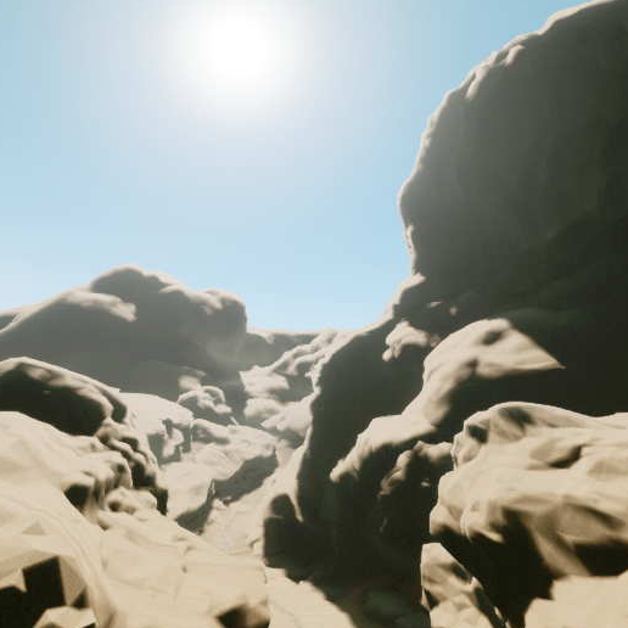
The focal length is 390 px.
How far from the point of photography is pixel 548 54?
30.4 m

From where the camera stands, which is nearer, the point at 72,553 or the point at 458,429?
the point at 72,553

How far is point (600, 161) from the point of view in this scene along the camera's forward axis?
2825 centimetres

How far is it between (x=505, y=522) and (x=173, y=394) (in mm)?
66703

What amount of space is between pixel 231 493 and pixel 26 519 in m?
45.0

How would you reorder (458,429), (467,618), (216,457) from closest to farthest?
(467,618) → (458,429) → (216,457)

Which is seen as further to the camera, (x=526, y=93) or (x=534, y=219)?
(x=534, y=219)

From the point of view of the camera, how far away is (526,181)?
31.8m

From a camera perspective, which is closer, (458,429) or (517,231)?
(458,429)

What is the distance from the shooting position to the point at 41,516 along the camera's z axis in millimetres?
5400

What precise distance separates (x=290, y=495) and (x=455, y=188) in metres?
31.5

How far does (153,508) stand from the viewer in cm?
1093

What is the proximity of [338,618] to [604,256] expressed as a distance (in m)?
29.6

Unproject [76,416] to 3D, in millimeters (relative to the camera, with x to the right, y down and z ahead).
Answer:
(-6695, 2963, 11191)

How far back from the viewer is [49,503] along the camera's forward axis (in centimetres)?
634

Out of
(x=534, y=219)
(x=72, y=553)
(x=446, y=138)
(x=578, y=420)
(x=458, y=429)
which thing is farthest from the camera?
(x=446, y=138)

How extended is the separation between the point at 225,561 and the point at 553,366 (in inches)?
714

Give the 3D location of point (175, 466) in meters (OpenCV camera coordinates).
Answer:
(-14.82, 16.68, 41.78)

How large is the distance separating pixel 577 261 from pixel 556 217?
179 inches

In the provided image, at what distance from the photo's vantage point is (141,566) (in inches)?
299

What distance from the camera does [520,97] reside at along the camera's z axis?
3045cm

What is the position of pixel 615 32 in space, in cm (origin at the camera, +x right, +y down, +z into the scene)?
(2281, -2110, 2991)

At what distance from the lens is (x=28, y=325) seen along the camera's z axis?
2849 inches
